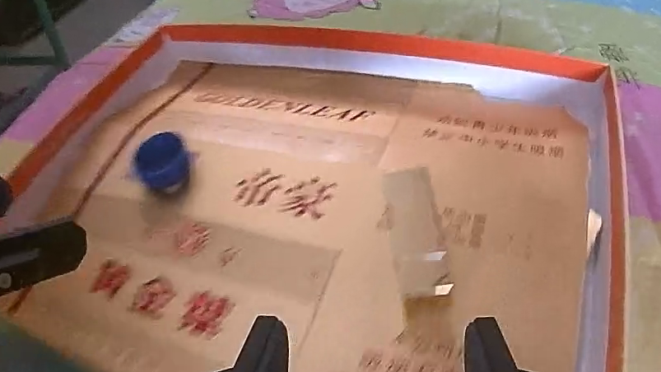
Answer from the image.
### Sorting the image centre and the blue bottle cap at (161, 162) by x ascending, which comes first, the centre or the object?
The object

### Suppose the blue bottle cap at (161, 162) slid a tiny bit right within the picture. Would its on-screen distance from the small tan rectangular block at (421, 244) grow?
No

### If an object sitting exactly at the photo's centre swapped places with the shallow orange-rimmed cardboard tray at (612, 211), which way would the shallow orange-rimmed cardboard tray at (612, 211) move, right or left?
Left

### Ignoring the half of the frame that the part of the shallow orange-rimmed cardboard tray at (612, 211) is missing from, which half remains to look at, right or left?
Right

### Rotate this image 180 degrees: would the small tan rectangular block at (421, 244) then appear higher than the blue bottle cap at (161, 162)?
Yes

